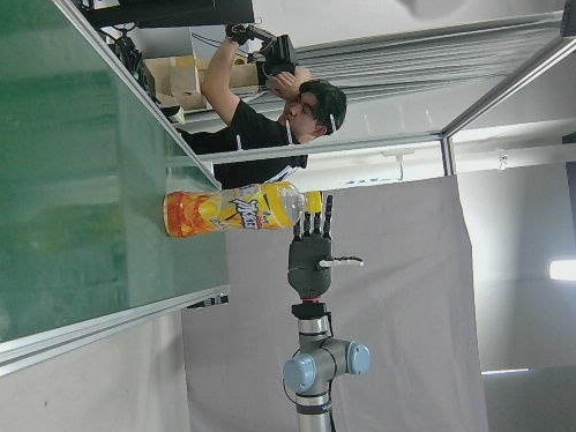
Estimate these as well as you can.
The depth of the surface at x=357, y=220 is 1.7 m.
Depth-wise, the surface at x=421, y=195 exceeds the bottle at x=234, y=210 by 1.0 m.
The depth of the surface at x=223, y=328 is 1.7 m.
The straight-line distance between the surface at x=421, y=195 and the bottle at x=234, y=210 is 1.1 m.
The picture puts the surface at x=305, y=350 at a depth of 1.3 m.
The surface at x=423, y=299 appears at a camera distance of 1.7 m.
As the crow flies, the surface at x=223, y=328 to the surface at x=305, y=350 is 0.5 m.
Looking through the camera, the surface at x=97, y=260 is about 0.4 m away.
